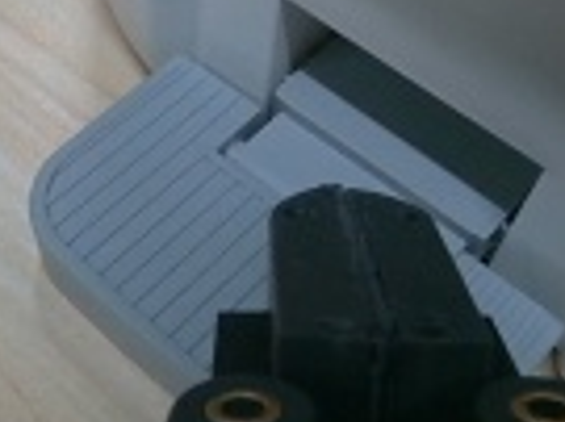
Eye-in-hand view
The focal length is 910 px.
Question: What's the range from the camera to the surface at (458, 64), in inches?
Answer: Relative to the camera, the surface at (458, 64) sits at a depth of 4.1 inches.

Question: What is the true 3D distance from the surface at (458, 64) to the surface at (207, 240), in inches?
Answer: From the surface at (458, 64) to the surface at (207, 240) it is 1.6 inches.

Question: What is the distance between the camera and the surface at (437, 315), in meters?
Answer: The range from the camera to the surface at (437, 315) is 0.078 meters.

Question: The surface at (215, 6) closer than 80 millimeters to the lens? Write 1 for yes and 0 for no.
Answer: 0

